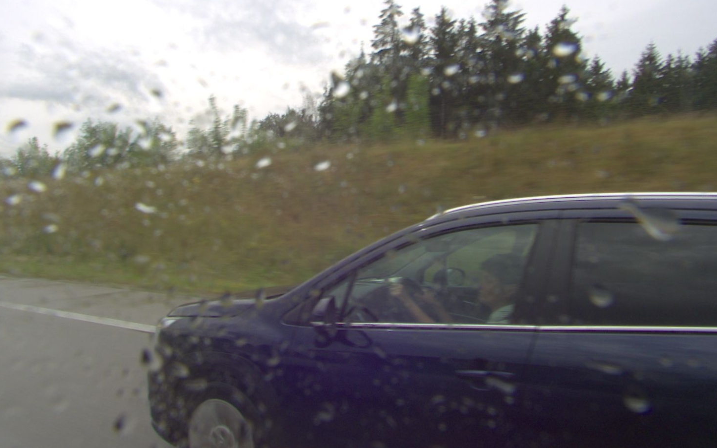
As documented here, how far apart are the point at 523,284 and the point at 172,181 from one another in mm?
21719

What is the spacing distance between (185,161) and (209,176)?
3.34 m

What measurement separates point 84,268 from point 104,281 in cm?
460

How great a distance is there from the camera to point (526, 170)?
14570mm

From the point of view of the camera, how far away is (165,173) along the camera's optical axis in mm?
23389

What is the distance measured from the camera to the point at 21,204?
1034 inches

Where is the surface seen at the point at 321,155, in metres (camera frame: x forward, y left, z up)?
(19.80, 1.53, 2.72)

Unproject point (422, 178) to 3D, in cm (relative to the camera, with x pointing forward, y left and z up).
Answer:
(1599, -206, 143)

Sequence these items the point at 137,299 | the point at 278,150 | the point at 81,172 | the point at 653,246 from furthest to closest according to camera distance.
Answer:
the point at 81,172 > the point at 278,150 > the point at 137,299 > the point at 653,246

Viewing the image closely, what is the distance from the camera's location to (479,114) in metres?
49.2

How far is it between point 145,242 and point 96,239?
3.05 meters

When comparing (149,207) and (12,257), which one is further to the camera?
(149,207)

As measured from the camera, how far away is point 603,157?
1402 cm

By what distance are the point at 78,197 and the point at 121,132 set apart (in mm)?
5674

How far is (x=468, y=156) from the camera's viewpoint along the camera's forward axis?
53.3 ft

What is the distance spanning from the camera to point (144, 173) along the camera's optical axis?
80.3ft

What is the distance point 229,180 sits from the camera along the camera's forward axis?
67.8ft

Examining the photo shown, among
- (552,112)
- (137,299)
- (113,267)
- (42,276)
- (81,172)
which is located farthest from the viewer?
(552,112)

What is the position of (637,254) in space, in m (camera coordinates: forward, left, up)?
(1.79, -0.98, -0.10)

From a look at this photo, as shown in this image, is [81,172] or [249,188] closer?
[249,188]

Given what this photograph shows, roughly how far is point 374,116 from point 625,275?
20.2 metres

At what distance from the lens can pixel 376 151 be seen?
60.5 feet
